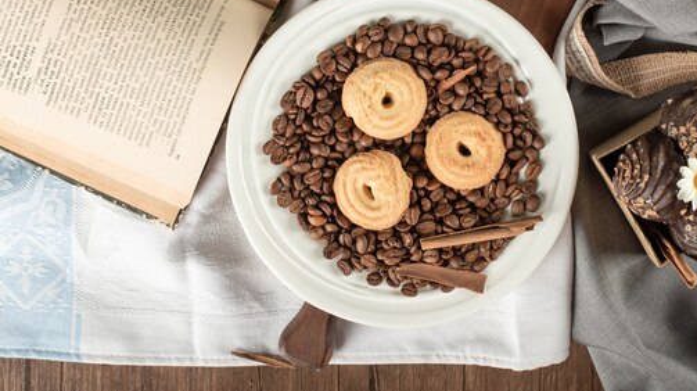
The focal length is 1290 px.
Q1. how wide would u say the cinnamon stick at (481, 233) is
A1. 0.9 cm

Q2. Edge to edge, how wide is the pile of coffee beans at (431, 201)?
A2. 16.6 cm

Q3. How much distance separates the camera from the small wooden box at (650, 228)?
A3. 78.4 cm

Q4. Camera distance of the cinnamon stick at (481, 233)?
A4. 78.2 cm

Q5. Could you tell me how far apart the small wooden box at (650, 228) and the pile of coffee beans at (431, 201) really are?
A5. 13.4 cm

